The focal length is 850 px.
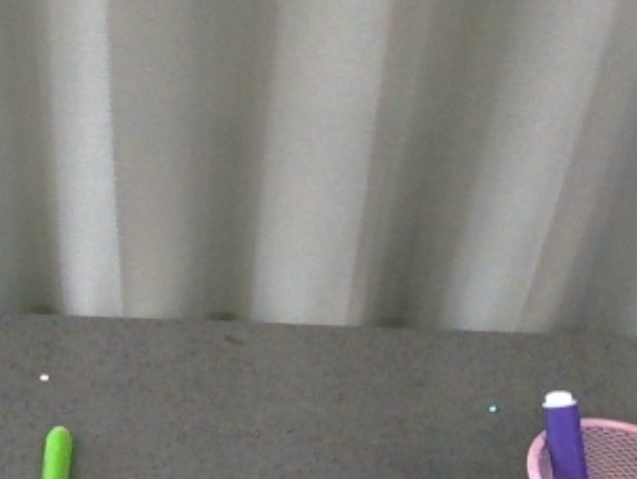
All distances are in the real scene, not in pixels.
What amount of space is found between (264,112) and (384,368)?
0.666 feet

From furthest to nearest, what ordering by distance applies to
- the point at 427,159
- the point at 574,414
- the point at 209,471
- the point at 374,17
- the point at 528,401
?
the point at 427,159 → the point at 528,401 → the point at 374,17 → the point at 209,471 → the point at 574,414

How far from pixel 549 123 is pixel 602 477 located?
257 millimetres

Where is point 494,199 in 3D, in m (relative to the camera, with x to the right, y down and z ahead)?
(0.126, -0.028, 0.635)

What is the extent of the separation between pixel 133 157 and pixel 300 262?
0.151 meters

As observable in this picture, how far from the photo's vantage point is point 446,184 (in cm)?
66.3

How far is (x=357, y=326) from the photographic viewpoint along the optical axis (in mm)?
679

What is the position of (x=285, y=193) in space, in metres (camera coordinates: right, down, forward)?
(-0.025, -0.033, 0.618)

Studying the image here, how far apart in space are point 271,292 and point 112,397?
16.5cm

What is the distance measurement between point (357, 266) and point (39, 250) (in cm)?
24.9

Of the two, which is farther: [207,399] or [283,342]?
[283,342]

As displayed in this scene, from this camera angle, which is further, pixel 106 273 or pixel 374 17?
pixel 106 273

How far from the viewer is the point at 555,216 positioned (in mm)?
634

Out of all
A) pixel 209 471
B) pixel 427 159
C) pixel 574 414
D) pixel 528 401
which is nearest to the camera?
pixel 574 414

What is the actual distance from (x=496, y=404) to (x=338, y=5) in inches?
11.32

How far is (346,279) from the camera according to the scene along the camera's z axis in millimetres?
648

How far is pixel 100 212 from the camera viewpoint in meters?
0.593

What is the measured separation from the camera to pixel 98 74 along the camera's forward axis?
1.780 ft

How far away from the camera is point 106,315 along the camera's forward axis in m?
0.639

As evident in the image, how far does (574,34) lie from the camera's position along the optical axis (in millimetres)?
566

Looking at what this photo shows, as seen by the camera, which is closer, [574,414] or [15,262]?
[574,414]

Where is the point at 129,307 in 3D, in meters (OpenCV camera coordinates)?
(-0.145, 0.052, 0.635)

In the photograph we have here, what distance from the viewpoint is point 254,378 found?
590 mm
